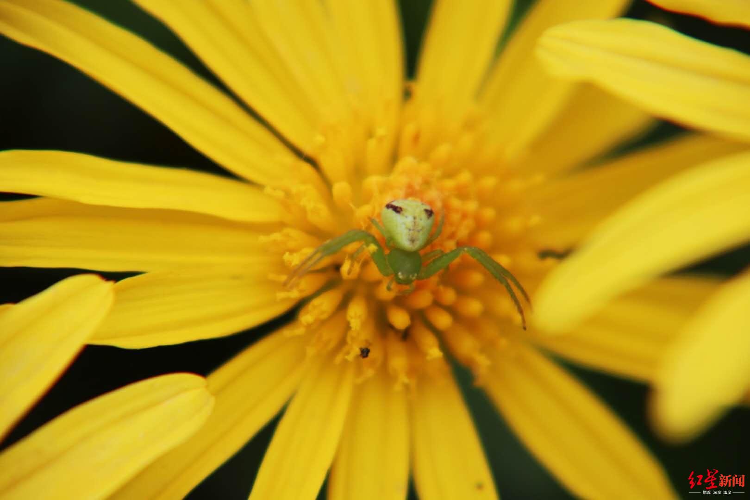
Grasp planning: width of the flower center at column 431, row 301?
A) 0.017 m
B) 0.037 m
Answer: A
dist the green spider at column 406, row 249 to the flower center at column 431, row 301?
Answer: 0.005 m
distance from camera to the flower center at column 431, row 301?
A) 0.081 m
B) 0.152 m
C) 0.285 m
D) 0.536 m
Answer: A
